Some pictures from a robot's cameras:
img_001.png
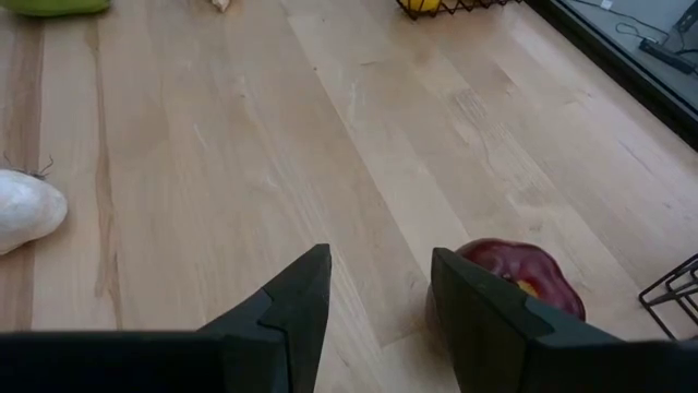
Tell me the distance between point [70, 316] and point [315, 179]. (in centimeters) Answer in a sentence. Point [70, 316] and point [315, 179] sit about 17.7 centimeters from each other.
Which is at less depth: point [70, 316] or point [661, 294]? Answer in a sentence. Comparing point [70, 316] with point [661, 294], the nearer to the camera is point [70, 316].
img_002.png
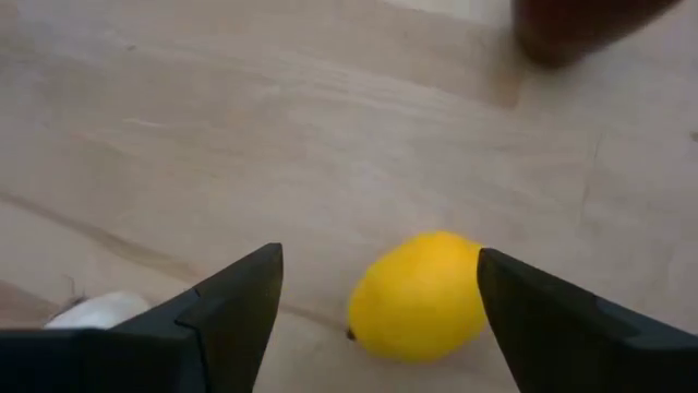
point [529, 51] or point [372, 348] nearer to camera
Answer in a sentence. Between point [529, 51] and point [372, 348], the one that comes first in depth is point [372, 348].
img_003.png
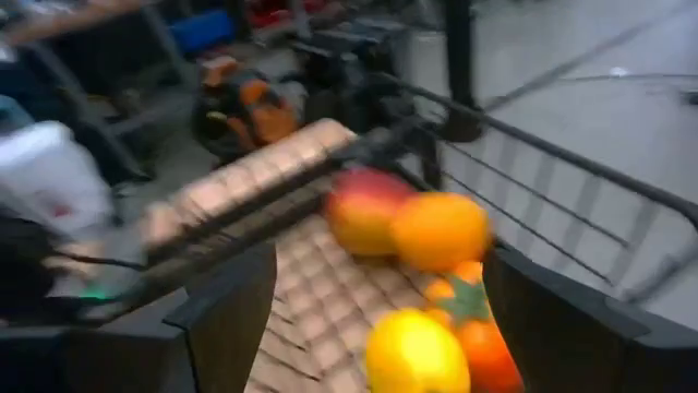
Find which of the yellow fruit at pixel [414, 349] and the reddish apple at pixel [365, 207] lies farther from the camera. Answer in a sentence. Of the yellow fruit at pixel [414, 349] and the reddish apple at pixel [365, 207], the one farther from the camera is the reddish apple.
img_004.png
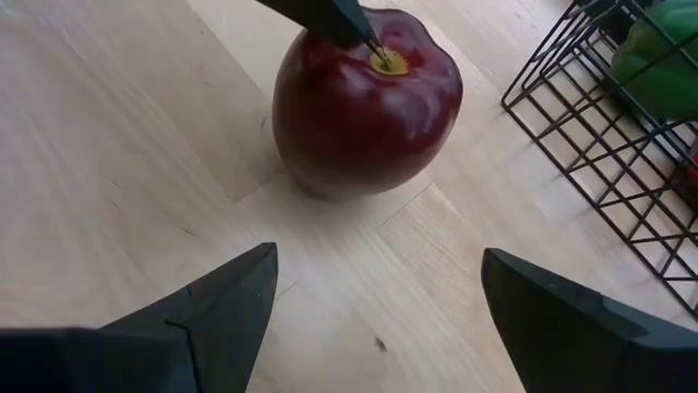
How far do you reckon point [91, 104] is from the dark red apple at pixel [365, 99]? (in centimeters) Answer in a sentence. The straight-line distance between point [91, 104] and the dark red apple at pixel [365, 99] is 13.7 centimeters.
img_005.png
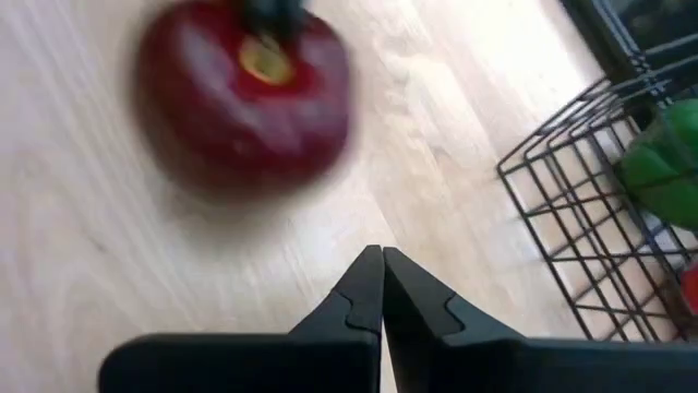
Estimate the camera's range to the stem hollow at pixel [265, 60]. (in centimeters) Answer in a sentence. The z-distance from the camera to the stem hollow at pixel [265, 60] is 10.5 centimeters.
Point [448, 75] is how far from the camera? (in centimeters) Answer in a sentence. The estimated depth of point [448, 75] from the camera is 23.0 centimeters.
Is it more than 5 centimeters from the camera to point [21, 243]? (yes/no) yes
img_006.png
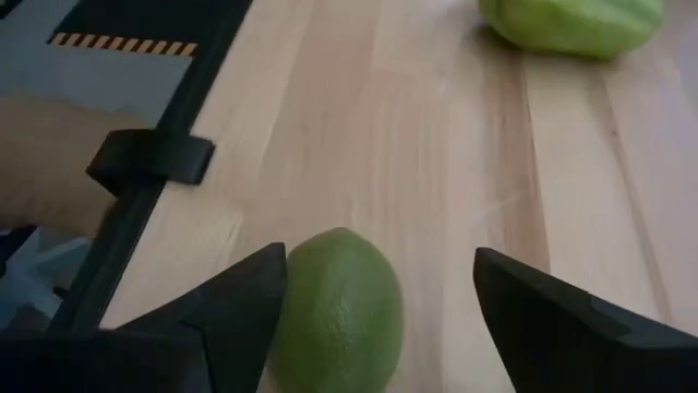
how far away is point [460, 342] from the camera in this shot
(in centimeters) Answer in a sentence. The image puts point [460, 342] at a depth of 13.5 centimeters.
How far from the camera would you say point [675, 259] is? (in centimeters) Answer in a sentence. In this image, the depth of point [675, 259] is roughly 15.1 centimeters.
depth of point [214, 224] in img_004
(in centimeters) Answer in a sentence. Judging by eye, point [214, 224] in img_004 is 15.8 centimeters from the camera.
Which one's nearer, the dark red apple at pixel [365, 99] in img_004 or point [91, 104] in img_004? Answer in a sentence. Measured from the camera, the closer of the dark red apple at pixel [365, 99] in img_004 and point [91, 104] in img_004 is the dark red apple at pixel [365, 99] in img_004.
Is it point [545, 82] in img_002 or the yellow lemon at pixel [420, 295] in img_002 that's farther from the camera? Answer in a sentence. Depth comparison of point [545, 82] in img_002 and the yellow lemon at pixel [420, 295] in img_002: the farther is point [545, 82] in img_002.
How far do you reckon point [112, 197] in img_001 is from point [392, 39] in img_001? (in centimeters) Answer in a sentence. The vector from point [112, 197] in img_001 to point [392, 39] in img_001 has a length of 30.5 centimeters.
